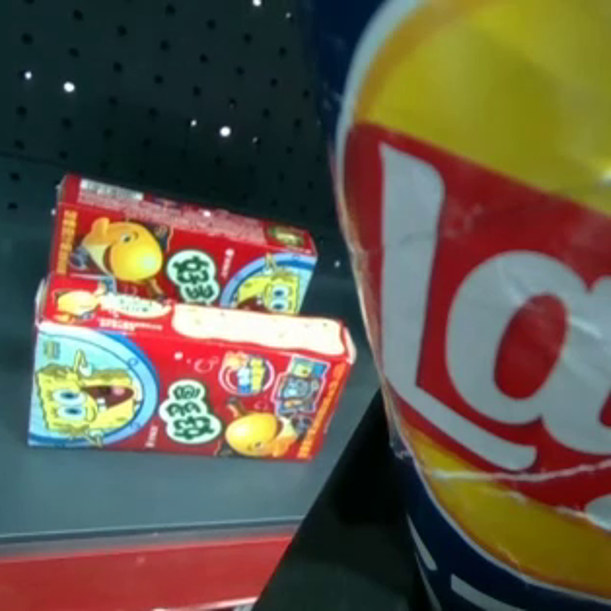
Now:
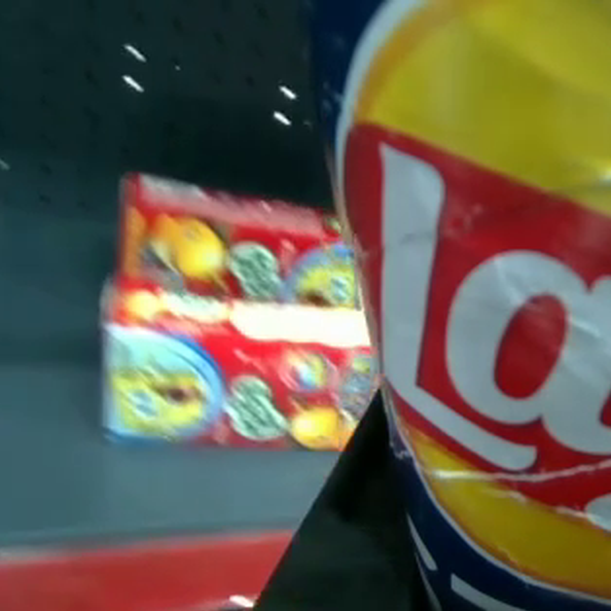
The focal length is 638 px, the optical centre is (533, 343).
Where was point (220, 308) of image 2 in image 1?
[159, 309]
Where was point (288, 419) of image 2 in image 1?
[224, 423]
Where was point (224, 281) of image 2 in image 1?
[160, 285]
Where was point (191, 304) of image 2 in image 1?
[128, 304]
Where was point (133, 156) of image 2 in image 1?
[69, 160]
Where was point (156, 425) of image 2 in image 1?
[83, 427]
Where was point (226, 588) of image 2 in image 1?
[151, 596]
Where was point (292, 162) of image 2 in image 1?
[236, 173]
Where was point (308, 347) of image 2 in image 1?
[249, 351]
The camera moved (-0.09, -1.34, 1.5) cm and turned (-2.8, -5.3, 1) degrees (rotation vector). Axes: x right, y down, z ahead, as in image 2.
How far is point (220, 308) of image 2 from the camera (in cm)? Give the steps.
In image 1: (159, 309)
Lens distortion: small
Corrected for the turn = (159, 309) rotated by (2.8, 5.3, -1) degrees = (233, 286)
Disparity in y = 286 - 308 = -22 px
Pixels from centre = 286 - 343 = -57 px
Depth = (focal length * move down - pixels from centre * move ahead) / disparity = (638 * (-1.34) - (-57) * 1.5) / (-22) = (-854.92 - (-85.5)) / (-22) = -769.42 / (-22) = 35.0 cm
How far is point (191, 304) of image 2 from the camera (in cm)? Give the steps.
In image 1: (128, 304)
Lens distortion: small
Corrected for the turn = (128, 304) rotated by (2.8, 5.3, -1) degrees = (204, 282)
Disparity in y = 282 - 304 = -22 px
Pixels from centre = 282 - 343 = -61 px
Depth = (focal length * move down - pixels from centre * move ahead) / disparity = (638 * (-1.34) - (-61) * 1.5) / (-22) = (-854.92 - (-91.5)) / (-22) = -763.42 / (-22) = 34.7 cm
